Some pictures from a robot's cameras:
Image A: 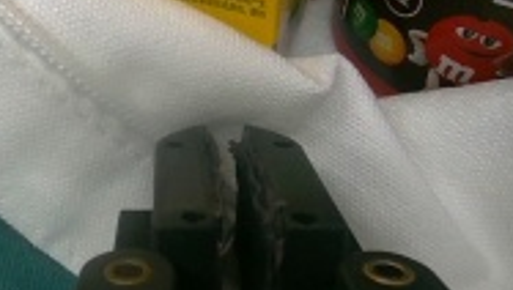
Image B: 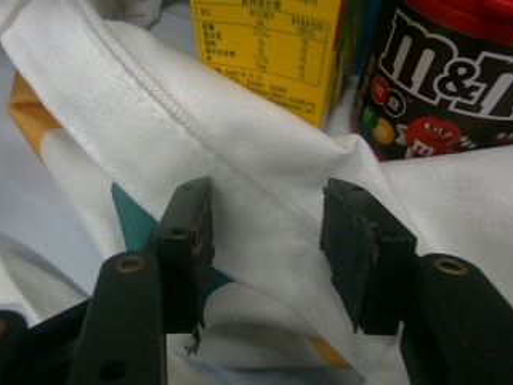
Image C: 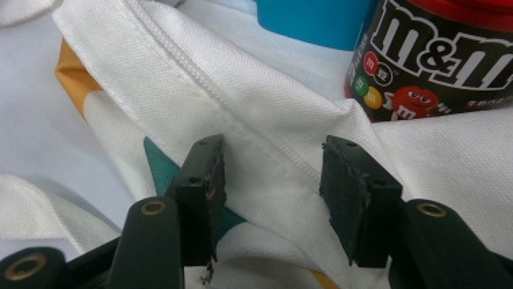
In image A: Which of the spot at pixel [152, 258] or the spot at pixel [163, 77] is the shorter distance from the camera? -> the spot at pixel [152, 258]
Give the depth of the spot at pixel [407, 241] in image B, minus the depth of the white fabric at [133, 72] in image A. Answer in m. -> -0.032 m
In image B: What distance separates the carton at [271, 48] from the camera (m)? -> 0.107 m
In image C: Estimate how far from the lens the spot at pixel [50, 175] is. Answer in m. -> 0.124 m
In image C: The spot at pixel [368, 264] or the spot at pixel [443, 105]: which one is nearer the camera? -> the spot at pixel [368, 264]
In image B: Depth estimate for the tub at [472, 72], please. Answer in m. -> 0.094 m
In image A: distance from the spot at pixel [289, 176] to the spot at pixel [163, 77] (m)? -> 0.030 m
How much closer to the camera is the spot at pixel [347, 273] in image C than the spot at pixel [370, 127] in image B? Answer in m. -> 0.045 m
